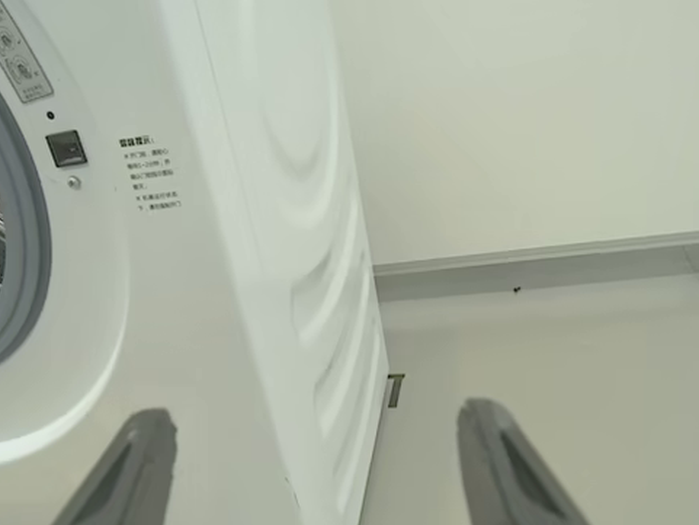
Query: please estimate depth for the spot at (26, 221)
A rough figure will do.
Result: 0.49 metres
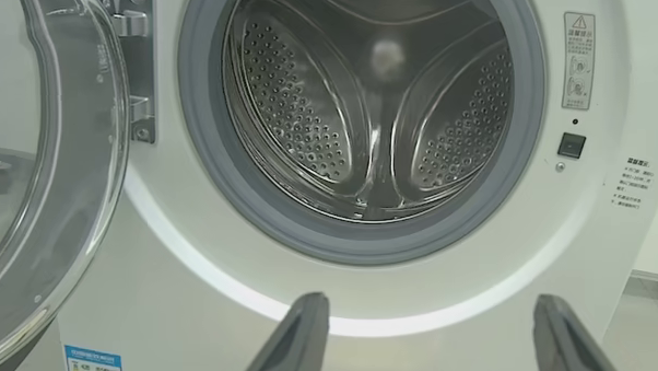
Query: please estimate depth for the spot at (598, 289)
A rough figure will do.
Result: 0.50 metres
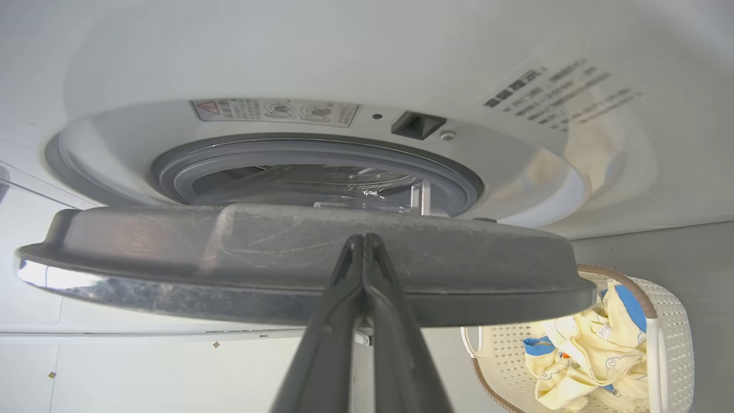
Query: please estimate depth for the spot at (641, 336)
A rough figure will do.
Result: 0.36 metres
